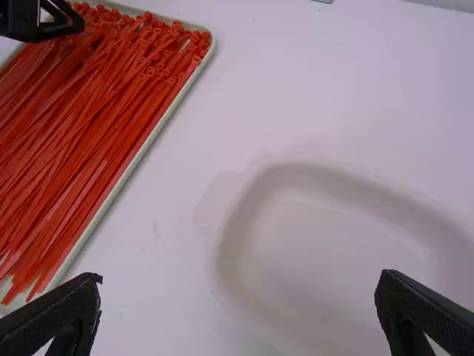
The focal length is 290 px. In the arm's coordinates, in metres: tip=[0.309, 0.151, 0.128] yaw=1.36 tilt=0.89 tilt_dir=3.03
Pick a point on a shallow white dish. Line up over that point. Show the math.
Shallow white dish: pixel (309, 233)
Going straight down, the gripper lands at: (265, 303)
Gap right in the image ≈ 0.041 m
Gap up in the image ≈ 0.056 m
Image right, in the arm's axes = (cos(yaw), sin(yaw)) = (cos(1.36), sin(1.36)) = (0.209, 0.978)
Image up, in the arm's axes = (-sin(yaw), cos(yaw)) = (-0.978, 0.209)
Move = gap right × image right + gap up × image up = 0.041 × (0.209, 0.978) + 0.056 × (-0.978, 0.209) = (-0.046, 0.052) m
Goal = tip + move = (0.309, 0.151) + (-0.046, 0.052) = (0.263, 0.203) m
Length of the move = √((-0.046)² + 0.052²) = 0.069 m
Already lined up (within 0.02 m)? 0.069 ≥ 0.02, so no
